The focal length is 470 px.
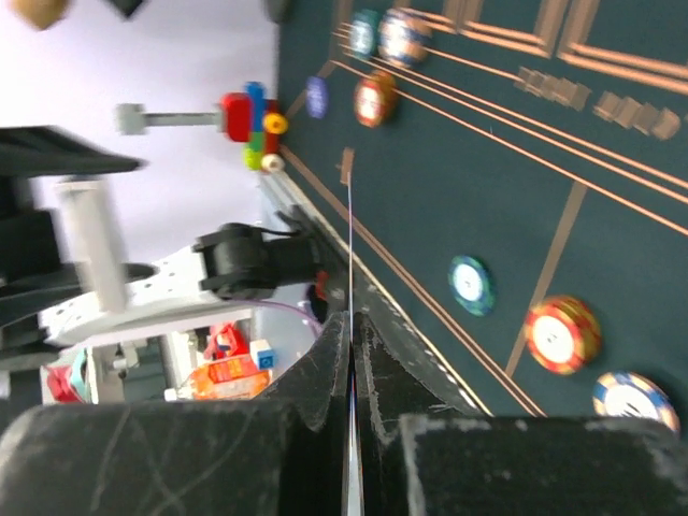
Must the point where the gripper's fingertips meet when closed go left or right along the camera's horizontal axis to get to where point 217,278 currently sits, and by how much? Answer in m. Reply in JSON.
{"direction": "left", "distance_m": 0.147}

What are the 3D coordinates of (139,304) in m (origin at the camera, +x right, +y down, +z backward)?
(-0.235, 0.054, -0.540)

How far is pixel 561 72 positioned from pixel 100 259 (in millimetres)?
264

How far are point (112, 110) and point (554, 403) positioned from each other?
70.6cm

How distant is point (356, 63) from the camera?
473 mm

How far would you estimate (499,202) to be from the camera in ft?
1.03

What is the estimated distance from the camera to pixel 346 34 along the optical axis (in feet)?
1.58

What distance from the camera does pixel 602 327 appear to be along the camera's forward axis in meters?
0.25

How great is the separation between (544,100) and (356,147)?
25.2cm

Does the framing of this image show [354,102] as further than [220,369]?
No

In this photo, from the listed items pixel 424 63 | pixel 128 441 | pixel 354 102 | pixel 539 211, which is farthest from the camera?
pixel 354 102

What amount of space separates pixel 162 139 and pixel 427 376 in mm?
575

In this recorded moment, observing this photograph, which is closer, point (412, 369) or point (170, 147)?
point (412, 369)

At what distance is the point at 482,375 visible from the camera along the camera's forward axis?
0.36 metres

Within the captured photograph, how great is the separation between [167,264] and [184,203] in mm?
299

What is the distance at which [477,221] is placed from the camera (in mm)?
337

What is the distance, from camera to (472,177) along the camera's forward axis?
0.34 metres

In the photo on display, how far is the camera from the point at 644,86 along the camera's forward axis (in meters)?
0.22

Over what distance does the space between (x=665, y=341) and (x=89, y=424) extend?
260mm

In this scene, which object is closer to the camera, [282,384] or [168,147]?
[282,384]

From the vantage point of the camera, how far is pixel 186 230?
85.0 centimetres

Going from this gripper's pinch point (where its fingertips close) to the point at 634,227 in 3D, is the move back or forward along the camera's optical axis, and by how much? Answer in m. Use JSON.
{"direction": "forward", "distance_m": 0.082}

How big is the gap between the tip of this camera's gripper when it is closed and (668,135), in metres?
0.18

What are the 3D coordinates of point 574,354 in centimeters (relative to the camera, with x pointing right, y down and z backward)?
(12.9, 5.4, -25.5)

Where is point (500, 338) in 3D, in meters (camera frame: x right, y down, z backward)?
(0.113, 0.058, -0.332)

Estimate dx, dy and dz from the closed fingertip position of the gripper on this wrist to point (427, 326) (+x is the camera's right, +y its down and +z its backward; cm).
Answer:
(7.3, 3.4, -27.1)

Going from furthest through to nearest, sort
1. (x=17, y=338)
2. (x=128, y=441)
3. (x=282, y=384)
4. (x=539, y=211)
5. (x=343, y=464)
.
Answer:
(x=17, y=338) → (x=539, y=211) → (x=282, y=384) → (x=343, y=464) → (x=128, y=441)
